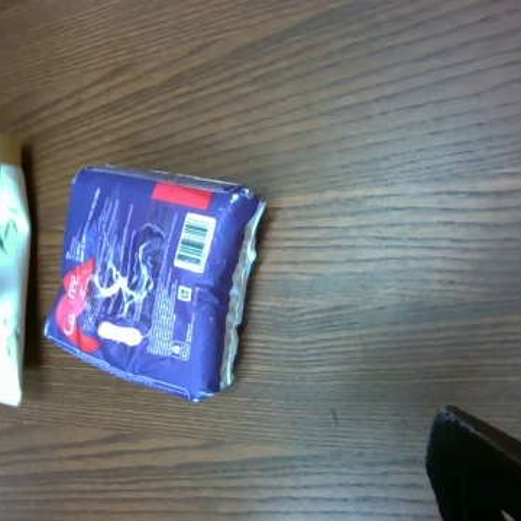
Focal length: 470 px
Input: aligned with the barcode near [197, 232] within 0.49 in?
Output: No.
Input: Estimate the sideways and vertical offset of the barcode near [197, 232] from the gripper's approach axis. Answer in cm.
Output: Shift 0.2 cm left and 3.0 cm down.
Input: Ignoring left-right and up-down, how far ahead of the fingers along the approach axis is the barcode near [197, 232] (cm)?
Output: Around 18.6 cm forward.
